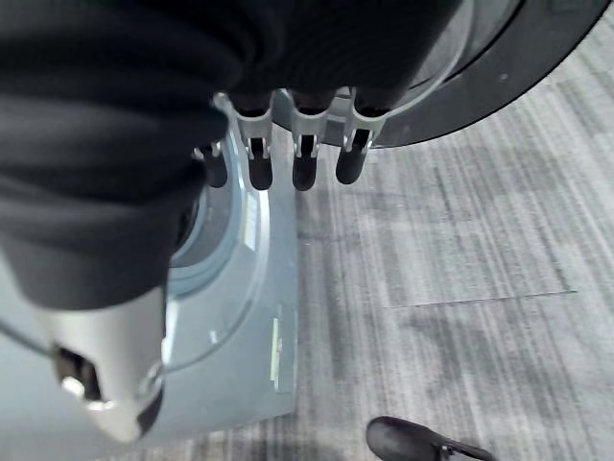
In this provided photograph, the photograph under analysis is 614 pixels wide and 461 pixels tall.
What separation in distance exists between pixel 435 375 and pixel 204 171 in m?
0.560

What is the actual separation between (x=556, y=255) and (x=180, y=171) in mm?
666

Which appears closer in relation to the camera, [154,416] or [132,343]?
[132,343]

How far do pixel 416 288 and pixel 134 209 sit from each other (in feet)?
1.914

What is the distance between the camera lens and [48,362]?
172 mm

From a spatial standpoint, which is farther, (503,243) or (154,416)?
(503,243)

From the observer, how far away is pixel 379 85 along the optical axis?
8.4 cm

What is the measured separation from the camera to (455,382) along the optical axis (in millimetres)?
501

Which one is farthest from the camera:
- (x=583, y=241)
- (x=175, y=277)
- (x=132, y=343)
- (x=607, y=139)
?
(x=607, y=139)

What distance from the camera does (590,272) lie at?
50.3 cm

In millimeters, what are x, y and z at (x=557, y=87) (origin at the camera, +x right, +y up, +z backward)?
(581, 360, -669)

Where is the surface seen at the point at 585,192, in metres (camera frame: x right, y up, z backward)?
(0.533, 0.103, -0.556)

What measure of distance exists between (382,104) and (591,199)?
2.204ft

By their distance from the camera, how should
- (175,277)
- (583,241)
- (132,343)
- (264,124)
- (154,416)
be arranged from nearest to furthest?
(132,343), (154,416), (264,124), (175,277), (583,241)

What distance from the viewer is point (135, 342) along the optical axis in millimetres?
78

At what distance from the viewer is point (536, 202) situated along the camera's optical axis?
1.888ft

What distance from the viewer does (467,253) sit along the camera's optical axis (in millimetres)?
575

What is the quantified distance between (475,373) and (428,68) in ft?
1.521

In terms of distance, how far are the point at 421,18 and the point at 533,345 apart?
0.589m

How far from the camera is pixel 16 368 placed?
16.1 cm

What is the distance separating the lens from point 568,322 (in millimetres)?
485

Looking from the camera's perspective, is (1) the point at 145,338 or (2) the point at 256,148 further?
(2) the point at 256,148

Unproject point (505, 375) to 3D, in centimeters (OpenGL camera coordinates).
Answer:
(33.2, -20.6, -48.5)
